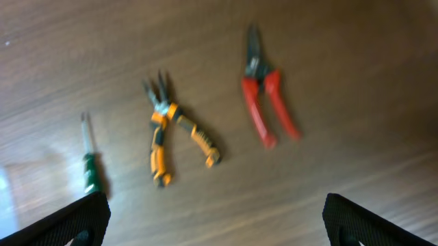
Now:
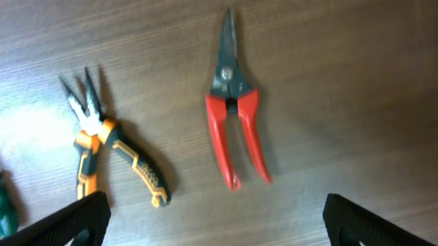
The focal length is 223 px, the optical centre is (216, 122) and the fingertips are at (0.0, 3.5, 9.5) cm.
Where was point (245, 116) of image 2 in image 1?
[271, 88]
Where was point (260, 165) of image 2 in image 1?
[288, 124]
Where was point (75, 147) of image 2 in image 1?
[150, 126]
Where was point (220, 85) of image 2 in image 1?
[250, 71]
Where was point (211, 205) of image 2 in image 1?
[252, 165]
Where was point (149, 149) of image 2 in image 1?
[203, 126]
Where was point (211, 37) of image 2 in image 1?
[240, 45]
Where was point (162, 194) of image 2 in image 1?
[215, 152]
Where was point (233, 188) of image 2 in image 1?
[269, 147]
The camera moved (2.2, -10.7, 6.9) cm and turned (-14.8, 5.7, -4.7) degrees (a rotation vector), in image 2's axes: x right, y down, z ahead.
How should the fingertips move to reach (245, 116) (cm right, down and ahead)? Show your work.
Same point in image 1: (271, 88)
Lens distortion: small
Without the rotation = (271, 88) rotated by (14.8, -5.7, 4.7) degrees = (256, 31)
Parallax in y = 31 − 116 = -85 px
Pixels from centre = 31 − 122 = -91 px
Depth = (focal length × move down − pixels from centre × move ahead) / parallax = (223 × (-10.7) − (-91) × 6.9) / (-85) = (-2386.1 − (-627.9)) / (-85) = -1758.2 / (-85) = 20.7 cm
Right of the camera = (x − centre x) × depth / focal length = (245 − 216) × 20.7 / 223 = 2.7 cm
Down from the camera = (y − centre y) × depth / focal length = (116 − 122) × 20.7 / 223 = -0.6 cm
From the fingertips = (right, down, depth) − fingertips = (2.7, -0.6, 20.7) − (0.0, 3.5, 9.5) = (2.7, -4.1, 11.2) cm
Between the fingers? no
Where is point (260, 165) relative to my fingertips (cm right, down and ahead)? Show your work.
Same point in image 1: (288, 124)
Lens distortion: small
Without the rotation = (288, 124) rotated by (14.8, -5.7, 4.7) degrees = (268, 71)
Parallax in y = 71 − 165 = -94 px
Pixels from centre = 71 − 122 = -51 px
Depth = (focal length × move down − pixels from centre × move ahead) / parallax = (223 × (-10.7) − (-51) × 6.9) / (-94) = (-2386.1 − (-351.9)) / (-94) = -2034.2 / (-94) = 21.6 cm
Right of the camera = (x − centre x) × depth / focal length = (260 − 216) × 21.6 / 223 = 4.3 cm
Down from the camera = (y − centre y) × depth / focal length = (165 − 122) × 21.6 / 223 = 4.2 cm
From the fingertips = (right, down, depth) − fingertips = (4.3, 4.2, 21.6) − (0.0, 3.5, 9.5) = (4.3, 0.7, 12.1) cm
Between the fingers? no
